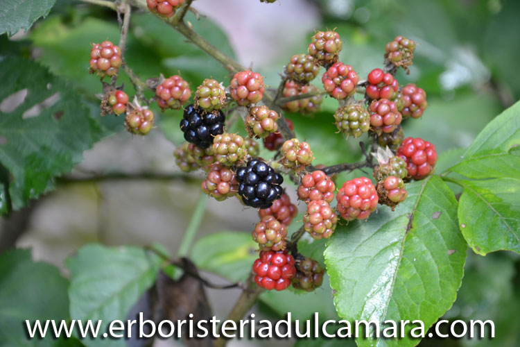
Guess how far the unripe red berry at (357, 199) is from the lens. 19.9 centimetres
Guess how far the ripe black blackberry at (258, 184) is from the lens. 20.1 centimetres
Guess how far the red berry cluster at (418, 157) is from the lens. 22.0 centimetres
